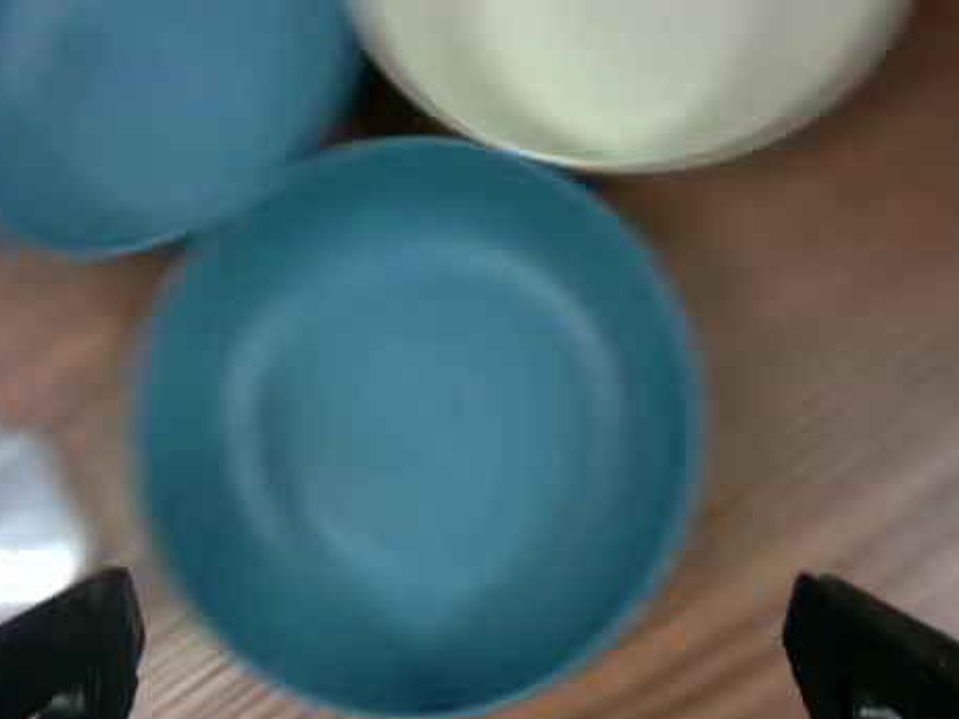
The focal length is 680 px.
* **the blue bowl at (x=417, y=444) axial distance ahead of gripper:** 167 millimeters
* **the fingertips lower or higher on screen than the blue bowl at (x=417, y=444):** lower
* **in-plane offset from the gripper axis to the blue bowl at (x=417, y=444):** left: 27 millimeters, down: 78 millimeters
